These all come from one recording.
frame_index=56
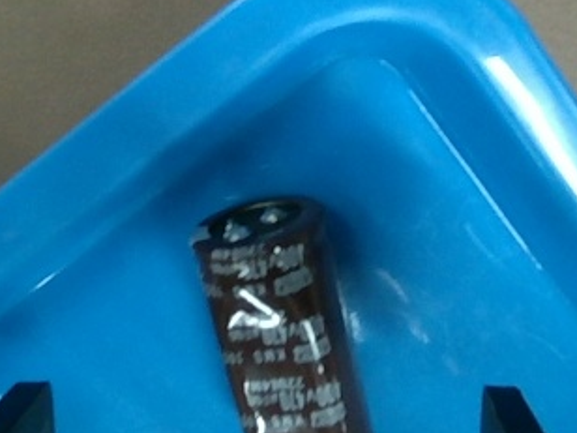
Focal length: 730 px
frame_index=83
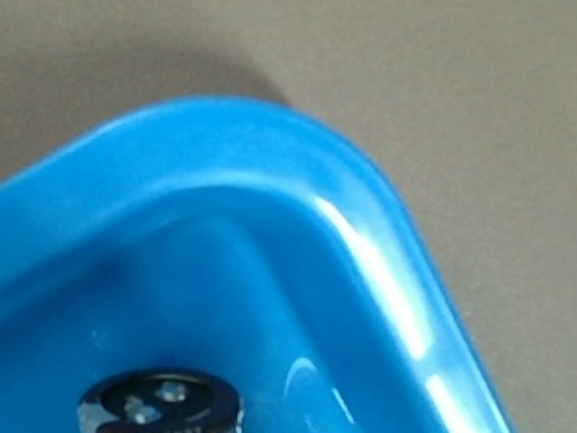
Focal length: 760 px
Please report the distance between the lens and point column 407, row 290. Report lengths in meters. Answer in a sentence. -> The camera is 0.125m from point column 407, row 290.
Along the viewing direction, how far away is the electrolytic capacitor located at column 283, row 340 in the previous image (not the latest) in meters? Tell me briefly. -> 0.152m or so.
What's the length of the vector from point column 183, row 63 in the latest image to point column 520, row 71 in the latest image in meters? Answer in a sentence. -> I'd say 0.067m.
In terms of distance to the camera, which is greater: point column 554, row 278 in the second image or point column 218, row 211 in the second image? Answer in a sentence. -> Point column 554, row 278 in the second image, it's more distant.
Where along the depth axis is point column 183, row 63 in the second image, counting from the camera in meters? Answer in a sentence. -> Point column 183, row 63 in the second image sits about 0.144m away.
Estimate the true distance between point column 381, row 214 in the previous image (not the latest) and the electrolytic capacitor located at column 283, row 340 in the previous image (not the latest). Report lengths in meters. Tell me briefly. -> 0.040m or so.
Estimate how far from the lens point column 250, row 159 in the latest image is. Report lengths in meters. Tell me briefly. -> About 0.116m from the camera.
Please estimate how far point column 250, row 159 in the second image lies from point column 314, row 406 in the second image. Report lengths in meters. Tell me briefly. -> Around 0.068m, point to point.
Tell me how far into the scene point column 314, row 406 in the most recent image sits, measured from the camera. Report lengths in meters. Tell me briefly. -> Looks like 0.161m.
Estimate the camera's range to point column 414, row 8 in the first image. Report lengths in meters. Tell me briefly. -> 0.127m or so.
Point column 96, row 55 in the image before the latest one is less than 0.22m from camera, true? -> yes
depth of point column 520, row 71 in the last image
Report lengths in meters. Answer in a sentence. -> It's roughly 0.158m from the lens.
